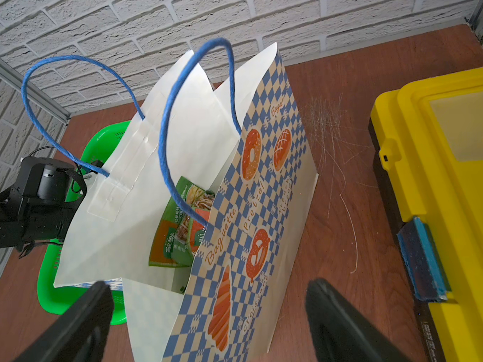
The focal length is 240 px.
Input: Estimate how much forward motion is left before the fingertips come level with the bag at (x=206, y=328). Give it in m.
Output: Roughly 0.052 metres ahead of the tips.
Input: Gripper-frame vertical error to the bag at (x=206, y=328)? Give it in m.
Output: It's 0.110 metres down in the gripper's frame.
